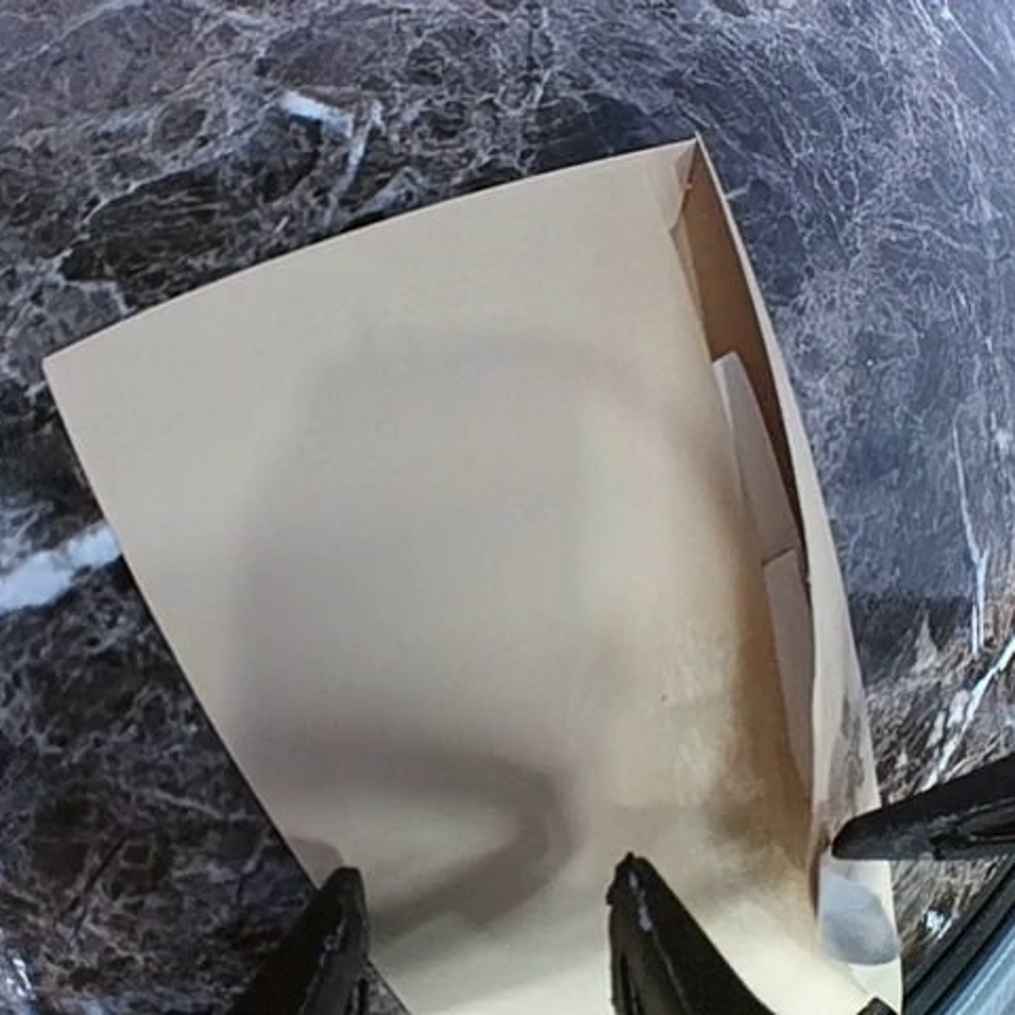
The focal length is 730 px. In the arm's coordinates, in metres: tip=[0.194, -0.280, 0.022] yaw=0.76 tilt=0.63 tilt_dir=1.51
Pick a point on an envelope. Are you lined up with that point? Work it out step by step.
Envelope: pixel (415, 470)
Going straight down, the gripper lands at: (459, 866)
Gap right in the image ≈ -0.005 m
Gap up in the image ≈ 0.060 m
Image right, in the arm's axes = (cos(yaw), sin(yaw)) = (cos(0.76), sin(0.76)) = (0.725, 0.689)
Image up, in the arm's axes = (-sin(yaw), cos(yaw)) = (-0.689, 0.725)
Move = gap right × image right + gap up × image up = -0.005 × (0.725, 0.689) + 0.060 × (-0.689, 0.725) = (-0.045, 0.040) m
Goal = tip + move = (0.194, -0.280) + (-0.045, 0.040) = (0.149, -0.240) m
Distance to move = √((-0.045)² + 0.040²) = 0.060 m
Lined up (within 0.02 m)? 0.060 ≥ 0.02, so no
